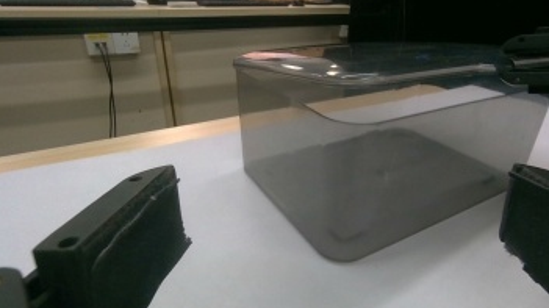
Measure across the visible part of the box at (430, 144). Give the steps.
Physical size ~ 24.6 cm
Opposite edges: (245, 161), (534, 135)
Size in pixels = sqrt((534 - 245)**2 + (161 - 135)**2) = 290 px
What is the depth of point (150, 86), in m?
1.352
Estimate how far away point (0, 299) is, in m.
0.050
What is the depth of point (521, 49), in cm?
21.6
